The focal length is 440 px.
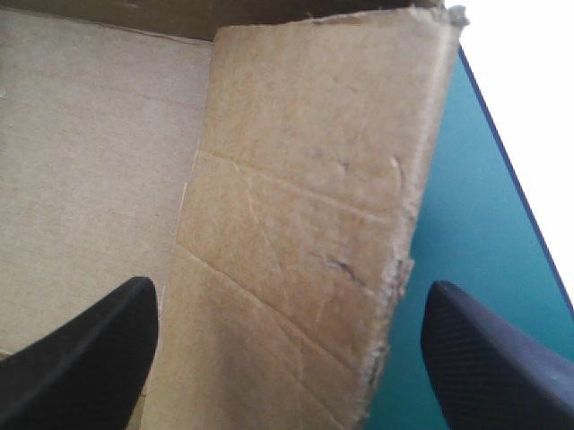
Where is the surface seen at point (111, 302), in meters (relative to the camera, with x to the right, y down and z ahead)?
(-0.039, 0.025, 0.101)

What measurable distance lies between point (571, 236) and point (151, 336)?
18.3cm

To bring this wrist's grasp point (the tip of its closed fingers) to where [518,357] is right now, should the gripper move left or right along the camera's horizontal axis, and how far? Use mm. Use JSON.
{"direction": "right", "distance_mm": 41}

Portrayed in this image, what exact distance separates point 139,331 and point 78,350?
1.04 inches

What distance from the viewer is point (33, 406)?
0.065 meters

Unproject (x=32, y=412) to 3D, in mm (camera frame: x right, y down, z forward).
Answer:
(-37, 32, 65)

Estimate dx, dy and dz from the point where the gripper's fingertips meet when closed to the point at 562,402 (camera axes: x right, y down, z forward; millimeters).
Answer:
(40, -1, -55)

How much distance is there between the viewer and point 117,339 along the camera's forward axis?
0.096m

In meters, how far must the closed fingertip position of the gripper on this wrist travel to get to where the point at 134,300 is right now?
0.042

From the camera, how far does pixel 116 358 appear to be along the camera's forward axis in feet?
0.316

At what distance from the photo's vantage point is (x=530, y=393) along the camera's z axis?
73mm

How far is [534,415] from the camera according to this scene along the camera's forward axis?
0.235 ft

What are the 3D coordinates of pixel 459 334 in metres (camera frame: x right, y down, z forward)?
(0.039, 0.031, 0.100)

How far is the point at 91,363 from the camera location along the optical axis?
85 mm

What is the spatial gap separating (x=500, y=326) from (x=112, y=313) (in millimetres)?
82

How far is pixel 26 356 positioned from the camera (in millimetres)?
79

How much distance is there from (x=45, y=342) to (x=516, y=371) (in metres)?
0.086

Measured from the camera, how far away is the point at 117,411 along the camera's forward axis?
0.323 ft

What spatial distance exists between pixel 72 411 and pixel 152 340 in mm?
40

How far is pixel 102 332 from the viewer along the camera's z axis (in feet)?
0.295

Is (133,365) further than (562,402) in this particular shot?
Yes

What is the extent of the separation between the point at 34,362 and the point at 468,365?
0.085 metres
